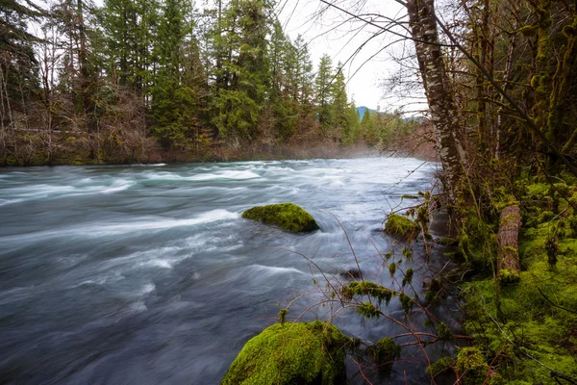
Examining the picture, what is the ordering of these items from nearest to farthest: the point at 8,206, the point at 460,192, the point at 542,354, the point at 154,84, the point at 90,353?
the point at 542,354, the point at 90,353, the point at 460,192, the point at 8,206, the point at 154,84

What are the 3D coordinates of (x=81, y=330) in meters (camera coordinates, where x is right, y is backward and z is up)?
(-2.31, -3.08, -1.54)

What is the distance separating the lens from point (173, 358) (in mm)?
2727

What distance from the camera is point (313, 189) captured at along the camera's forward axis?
12.6 metres

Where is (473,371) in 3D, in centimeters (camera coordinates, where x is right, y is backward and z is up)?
(117, -175, -113)

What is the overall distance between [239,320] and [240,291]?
2.24 feet

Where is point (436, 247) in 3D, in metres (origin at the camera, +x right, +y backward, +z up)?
(2.50, -4.68, -0.94)

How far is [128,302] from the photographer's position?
358 centimetres

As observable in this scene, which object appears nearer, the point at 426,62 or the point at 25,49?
the point at 426,62

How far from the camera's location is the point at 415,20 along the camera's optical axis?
125 inches

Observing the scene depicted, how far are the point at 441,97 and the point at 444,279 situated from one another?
2219mm

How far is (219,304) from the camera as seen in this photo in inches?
144

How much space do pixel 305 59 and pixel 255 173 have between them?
23.7 meters

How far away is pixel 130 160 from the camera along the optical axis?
19.6 metres

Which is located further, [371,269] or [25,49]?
[25,49]

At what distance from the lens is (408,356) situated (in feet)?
8.11

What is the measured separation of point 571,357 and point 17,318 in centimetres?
526

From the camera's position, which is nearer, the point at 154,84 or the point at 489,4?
the point at 489,4

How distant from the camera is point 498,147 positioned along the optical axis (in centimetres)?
443

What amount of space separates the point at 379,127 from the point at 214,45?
2254 cm

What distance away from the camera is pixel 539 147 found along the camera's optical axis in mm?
3586

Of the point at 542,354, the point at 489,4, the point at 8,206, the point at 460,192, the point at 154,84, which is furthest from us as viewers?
the point at 154,84

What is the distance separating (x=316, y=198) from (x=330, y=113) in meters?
30.3
